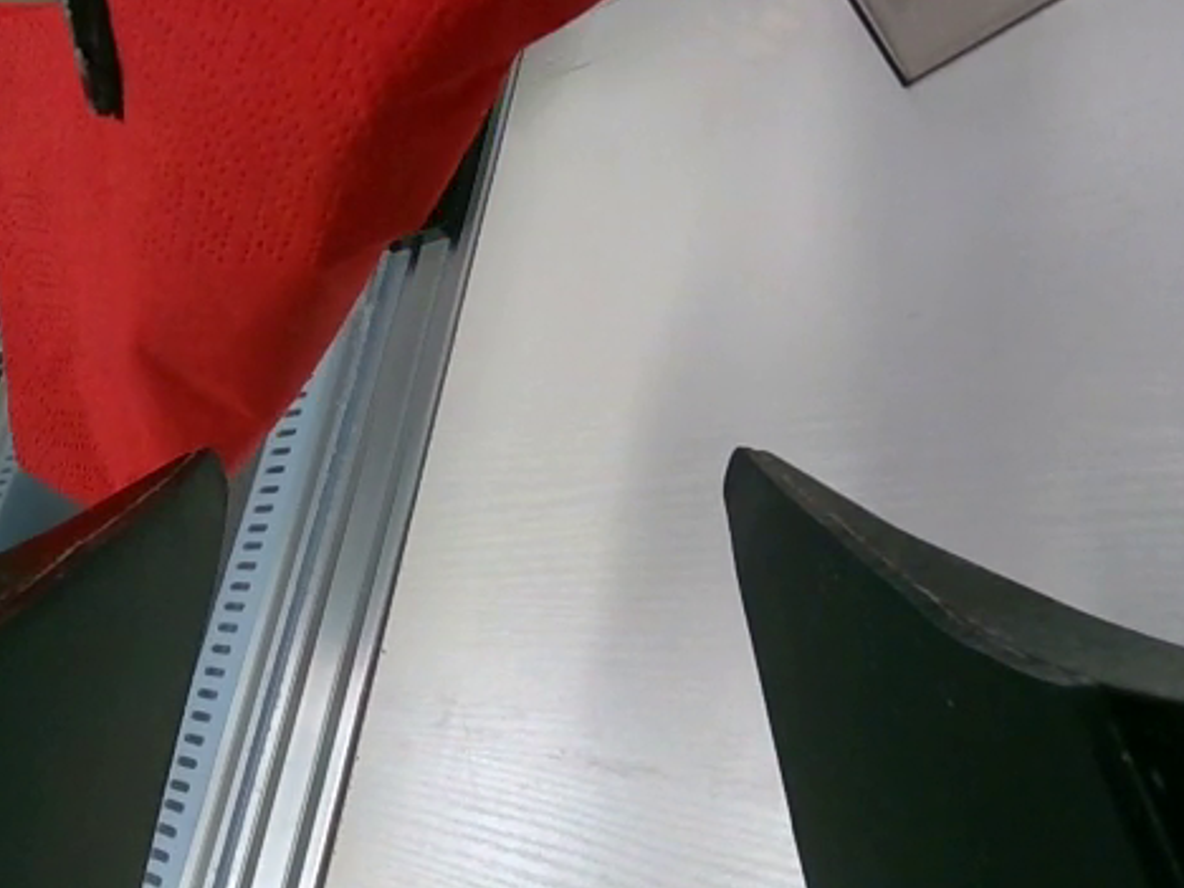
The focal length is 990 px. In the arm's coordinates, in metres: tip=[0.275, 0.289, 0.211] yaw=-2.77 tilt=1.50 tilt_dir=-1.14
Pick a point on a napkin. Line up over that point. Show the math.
Napkin: pixel (228, 125)
Spot straight below the gripper: (919, 735)
Gap right in the image ≈ 0.010 m, ignoring height (the point only appears left of the landing spot because of the viewpoint)
Gap up in the image ≈ 0.021 m
Image right, in the arm's axes = (cos(yaw), sin(yaw)) = (cos(-2.77), sin(-2.77)) = (-0.932, -0.363)
Image up, in the arm's axes = (-sin(yaw), cos(yaw)) = (0.363, -0.932)
Move = gap right × image right + gap up × image up = 0.010 × (-0.932, -0.363) + 0.021 × (0.363, -0.932) = (-0.002, -0.023) m
Goal = tip + move = (0.275, 0.289) + (-0.002, -0.023) = (0.273, 0.266) m
Distance to move = √((-0.002)² + (-0.023)²) = 0.023 m
Lined up to begin with (within 0.02 m)? 0.023 ≥ 0.02, so no
